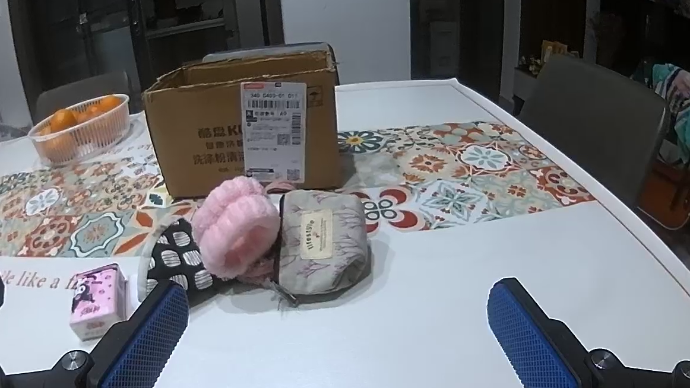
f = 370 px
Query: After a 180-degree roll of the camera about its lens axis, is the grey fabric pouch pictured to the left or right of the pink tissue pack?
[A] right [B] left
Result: [B] left
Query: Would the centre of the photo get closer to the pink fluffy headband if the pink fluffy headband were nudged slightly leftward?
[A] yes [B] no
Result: [B] no
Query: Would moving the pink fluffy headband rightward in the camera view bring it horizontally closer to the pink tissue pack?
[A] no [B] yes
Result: [A] no
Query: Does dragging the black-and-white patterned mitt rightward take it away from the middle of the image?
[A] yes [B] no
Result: [B] no
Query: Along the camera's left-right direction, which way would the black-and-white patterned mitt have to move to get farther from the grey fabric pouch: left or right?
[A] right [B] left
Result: [B] left
